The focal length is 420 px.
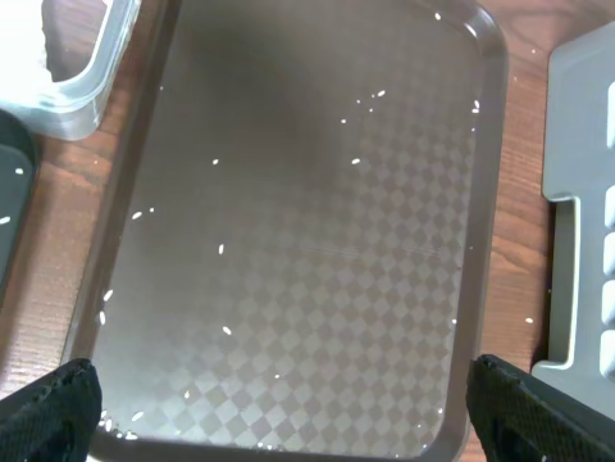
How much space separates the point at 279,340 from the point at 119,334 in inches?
4.23

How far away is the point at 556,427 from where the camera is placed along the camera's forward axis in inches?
2.65

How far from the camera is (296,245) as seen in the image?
1.008ft

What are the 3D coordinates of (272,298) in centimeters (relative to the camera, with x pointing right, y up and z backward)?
(-2.6, -4.8, -29.6)

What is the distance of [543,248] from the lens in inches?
16.10

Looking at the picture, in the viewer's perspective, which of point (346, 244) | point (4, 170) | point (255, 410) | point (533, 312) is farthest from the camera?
point (533, 312)

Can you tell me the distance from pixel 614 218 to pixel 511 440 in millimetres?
358

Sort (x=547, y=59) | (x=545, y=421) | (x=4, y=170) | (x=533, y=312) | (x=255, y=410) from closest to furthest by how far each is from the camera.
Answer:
1. (x=545, y=421)
2. (x=4, y=170)
3. (x=255, y=410)
4. (x=533, y=312)
5. (x=547, y=59)

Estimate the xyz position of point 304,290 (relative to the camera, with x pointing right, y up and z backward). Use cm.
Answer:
(-0.3, -4.4, -30.6)

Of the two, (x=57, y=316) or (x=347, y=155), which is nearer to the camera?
(x=57, y=316)

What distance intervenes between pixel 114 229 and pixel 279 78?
0.535 ft

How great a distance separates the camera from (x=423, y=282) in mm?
348

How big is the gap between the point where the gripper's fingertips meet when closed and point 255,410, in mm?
211

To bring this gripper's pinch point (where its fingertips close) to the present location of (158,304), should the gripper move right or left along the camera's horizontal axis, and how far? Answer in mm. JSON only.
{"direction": "left", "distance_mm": 90}

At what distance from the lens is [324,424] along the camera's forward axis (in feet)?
0.994

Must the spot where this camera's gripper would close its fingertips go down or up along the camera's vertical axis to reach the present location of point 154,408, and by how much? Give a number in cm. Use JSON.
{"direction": "down", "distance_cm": 7.9}

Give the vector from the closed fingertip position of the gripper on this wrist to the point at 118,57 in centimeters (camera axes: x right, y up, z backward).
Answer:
(-8.0, 11.4, -9.1)

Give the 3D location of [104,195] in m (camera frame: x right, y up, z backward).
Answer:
(-0.131, 0.023, -0.259)

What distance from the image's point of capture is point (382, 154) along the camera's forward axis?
0.345m

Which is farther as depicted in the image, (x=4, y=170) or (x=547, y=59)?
(x=547, y=59)

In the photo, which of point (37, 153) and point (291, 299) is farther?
point (291, 299)

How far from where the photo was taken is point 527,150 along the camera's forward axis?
16.28 inches

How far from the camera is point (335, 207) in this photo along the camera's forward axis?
323mm

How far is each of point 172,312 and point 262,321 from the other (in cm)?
6.2

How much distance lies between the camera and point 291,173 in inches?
12.23

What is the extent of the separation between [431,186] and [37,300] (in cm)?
30.4

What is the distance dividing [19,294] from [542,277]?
1.400ft
